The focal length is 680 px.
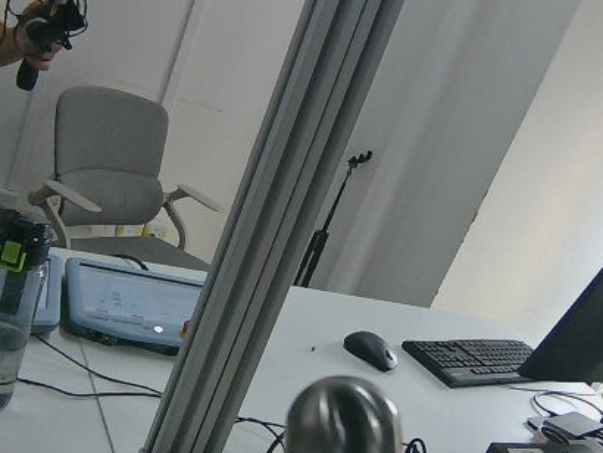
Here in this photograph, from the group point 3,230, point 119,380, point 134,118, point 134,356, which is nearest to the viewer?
point 3,230

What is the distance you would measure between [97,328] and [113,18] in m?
1.621

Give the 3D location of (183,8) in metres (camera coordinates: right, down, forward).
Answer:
(-0.411, -0.756, 2.404)

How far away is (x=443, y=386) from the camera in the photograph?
1294mm

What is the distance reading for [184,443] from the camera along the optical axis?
0.580m

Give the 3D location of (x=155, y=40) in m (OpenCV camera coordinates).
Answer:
(-0.510, -0.648, 2.412)

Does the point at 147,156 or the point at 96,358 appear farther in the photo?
the point at 147,156

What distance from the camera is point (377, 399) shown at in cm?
12.5

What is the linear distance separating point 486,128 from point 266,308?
2.065 metres

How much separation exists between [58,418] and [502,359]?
3.351ft

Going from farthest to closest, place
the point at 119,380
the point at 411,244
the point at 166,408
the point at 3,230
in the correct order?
the point at 411,244
the point at 119,380
the point at 3,230
the point at 166,408

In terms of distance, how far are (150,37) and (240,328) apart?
2.044m

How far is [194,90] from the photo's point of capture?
253.3cm

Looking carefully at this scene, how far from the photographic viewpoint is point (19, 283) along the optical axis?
715 mm

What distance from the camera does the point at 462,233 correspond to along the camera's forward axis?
98.07 inches

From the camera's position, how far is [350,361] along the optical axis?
4.091 feet

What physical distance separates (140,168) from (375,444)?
226.5 centimetres

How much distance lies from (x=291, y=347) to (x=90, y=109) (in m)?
1.198

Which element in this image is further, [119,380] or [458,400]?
[458,400]

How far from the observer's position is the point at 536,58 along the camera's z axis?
233.5 cm

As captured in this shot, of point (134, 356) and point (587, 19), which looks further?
point (587, 19)

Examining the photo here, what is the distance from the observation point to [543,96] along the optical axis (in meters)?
2.344

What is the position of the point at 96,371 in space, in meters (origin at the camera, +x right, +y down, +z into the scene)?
(-0.277, 0.196, 0.915)
